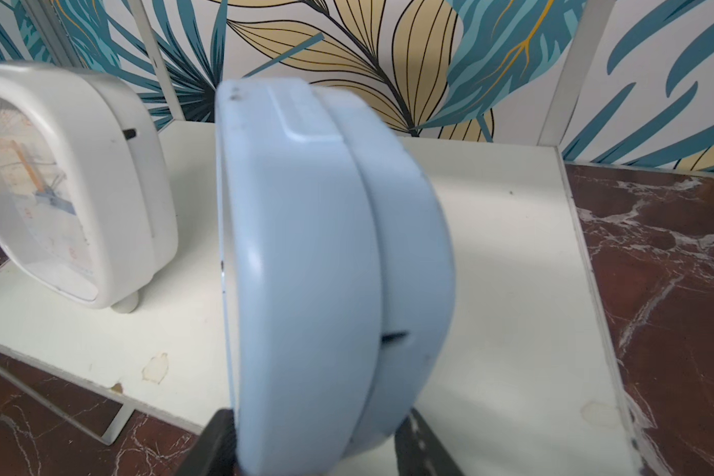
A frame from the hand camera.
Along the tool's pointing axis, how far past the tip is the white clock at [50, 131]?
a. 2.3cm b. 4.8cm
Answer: b. 4.8cm
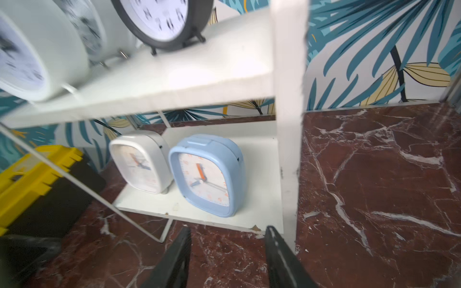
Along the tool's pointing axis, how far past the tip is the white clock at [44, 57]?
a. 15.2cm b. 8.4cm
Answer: b. 8.4cm
